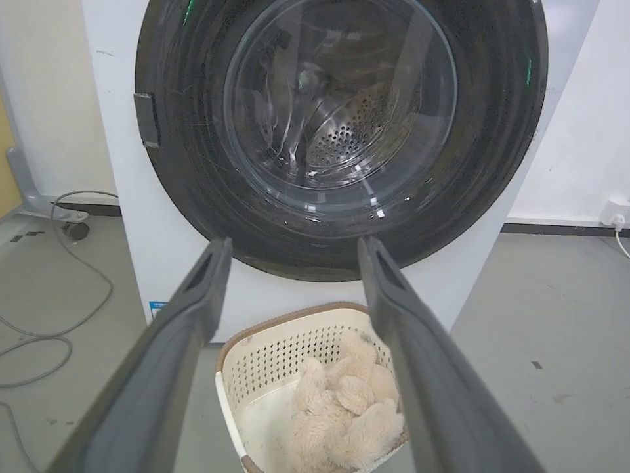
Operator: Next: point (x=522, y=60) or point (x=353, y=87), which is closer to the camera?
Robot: point (x=522, y=60)
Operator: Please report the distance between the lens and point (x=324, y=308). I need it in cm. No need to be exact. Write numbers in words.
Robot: sixty centimetres
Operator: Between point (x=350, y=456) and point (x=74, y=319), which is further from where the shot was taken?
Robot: point (x=74, y=319)
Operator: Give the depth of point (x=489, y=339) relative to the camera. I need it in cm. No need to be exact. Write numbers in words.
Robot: seventy-nine centimetres
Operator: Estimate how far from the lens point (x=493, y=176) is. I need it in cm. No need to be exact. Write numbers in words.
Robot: forty-five centimetres
